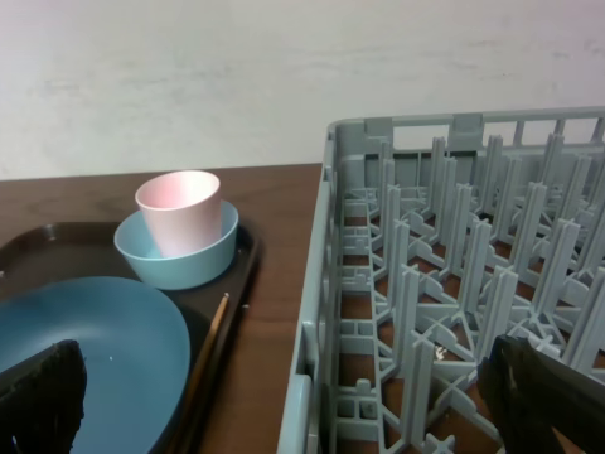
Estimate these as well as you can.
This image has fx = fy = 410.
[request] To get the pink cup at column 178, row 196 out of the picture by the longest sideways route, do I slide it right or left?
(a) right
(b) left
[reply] (a) right
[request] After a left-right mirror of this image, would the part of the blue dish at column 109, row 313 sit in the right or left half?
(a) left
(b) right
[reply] (b) right
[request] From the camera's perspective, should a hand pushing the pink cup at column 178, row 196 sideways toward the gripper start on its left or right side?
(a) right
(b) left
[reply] (b) left
